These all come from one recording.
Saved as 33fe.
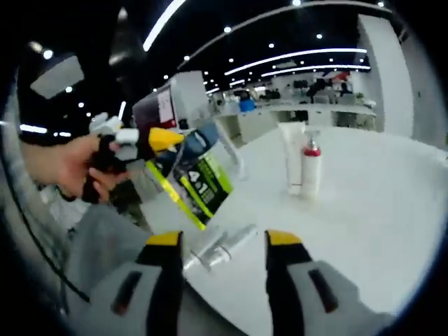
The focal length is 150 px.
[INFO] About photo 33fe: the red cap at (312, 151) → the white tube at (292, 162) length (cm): 6
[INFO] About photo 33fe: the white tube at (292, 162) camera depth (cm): 31
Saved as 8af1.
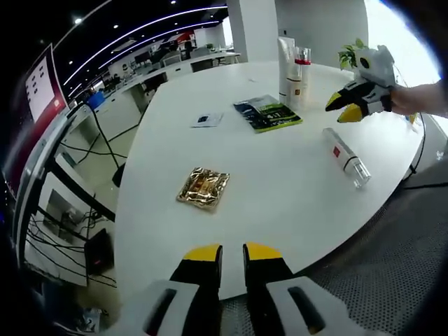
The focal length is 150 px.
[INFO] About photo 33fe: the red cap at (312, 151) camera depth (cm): 27
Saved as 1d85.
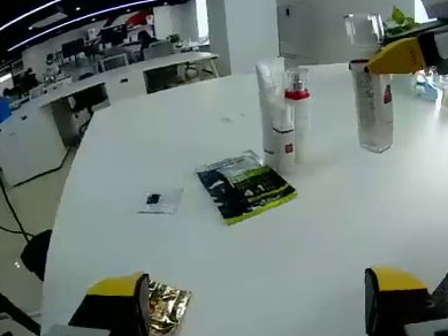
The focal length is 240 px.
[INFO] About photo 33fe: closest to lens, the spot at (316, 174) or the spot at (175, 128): spot at (316, 174)
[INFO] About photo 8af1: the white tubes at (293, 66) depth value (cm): 24
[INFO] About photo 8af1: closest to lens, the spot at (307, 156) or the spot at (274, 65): spot at (307, 156)
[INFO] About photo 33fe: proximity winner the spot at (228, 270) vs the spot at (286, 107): spot at (228, 270)
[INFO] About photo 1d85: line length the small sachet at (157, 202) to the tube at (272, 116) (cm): 23
